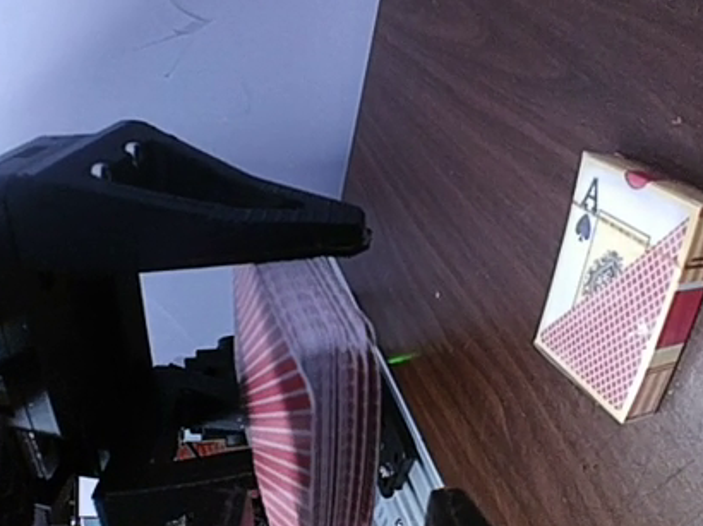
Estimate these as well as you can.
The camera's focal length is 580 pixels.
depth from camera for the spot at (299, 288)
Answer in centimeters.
11.8 cm.
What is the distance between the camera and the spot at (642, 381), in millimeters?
198 mm.
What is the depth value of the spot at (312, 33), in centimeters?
50.7 cm.
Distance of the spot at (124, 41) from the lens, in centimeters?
47.3 cm.
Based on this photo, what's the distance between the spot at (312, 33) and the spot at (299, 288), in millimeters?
446 mm.
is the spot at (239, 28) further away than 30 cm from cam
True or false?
True.
